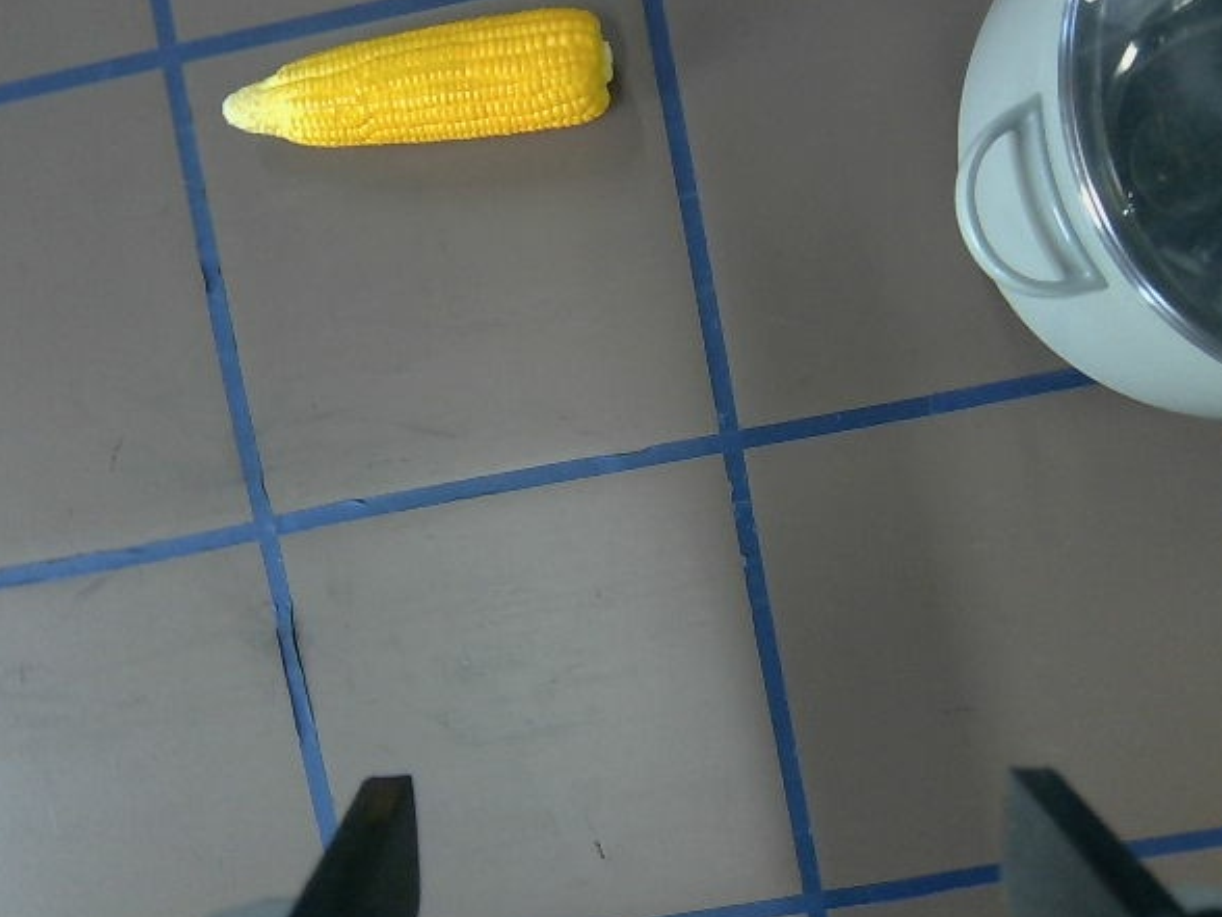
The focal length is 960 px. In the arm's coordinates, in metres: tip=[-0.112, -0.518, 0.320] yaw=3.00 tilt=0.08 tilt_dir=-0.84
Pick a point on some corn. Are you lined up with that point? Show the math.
Corn: at (493, 75)
Going straight down, the gripper lands at: (693, 530)
Offset right in the image: about -0.085 m
Offset up in the image: about 0.209 m
Image right, in the arm's axes = (cos(yaw), sin(yaw)) = (cos(3.00), sin(3.00)) = (-0.990, 0.141)
Image up, in the arm's axes = (-sin(yaw), cos(yaw)) = (-0.141, -0.990)
Move = offset right * image right + offset up * image up = -0.085 * (-0.990, 0.141) + 0.209 * (-0.141, -0.990) = (0.055, -0.219) m
Goal = tip + move = (-0.112, -0.518) + (0.055, -0.219) = (-0.057, -0.737) m
Length of the move = sqrt(0.055^2 + (-0.219)^2) = 0.226 m
Lined up (within 0.02 m)? 0.226 >= 0.02, so no
